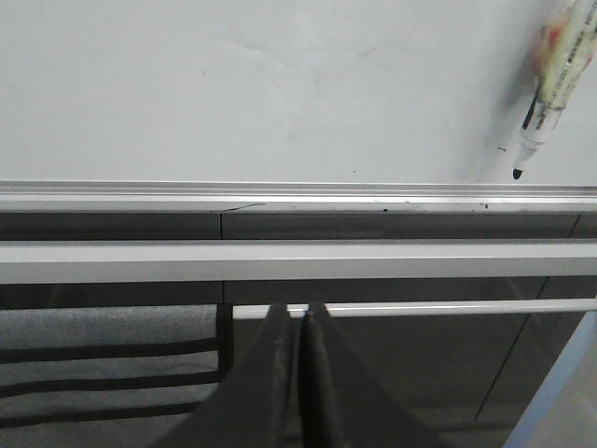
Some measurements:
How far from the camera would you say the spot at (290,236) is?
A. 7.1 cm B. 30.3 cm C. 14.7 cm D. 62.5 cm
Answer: B
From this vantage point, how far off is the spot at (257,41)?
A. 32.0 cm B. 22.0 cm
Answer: B
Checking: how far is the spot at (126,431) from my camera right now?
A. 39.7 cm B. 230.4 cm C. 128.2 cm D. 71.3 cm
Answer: A
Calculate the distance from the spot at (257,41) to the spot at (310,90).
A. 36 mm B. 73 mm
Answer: A
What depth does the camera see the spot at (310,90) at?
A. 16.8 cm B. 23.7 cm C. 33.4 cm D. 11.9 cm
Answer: B
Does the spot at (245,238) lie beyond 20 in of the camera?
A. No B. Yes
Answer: A
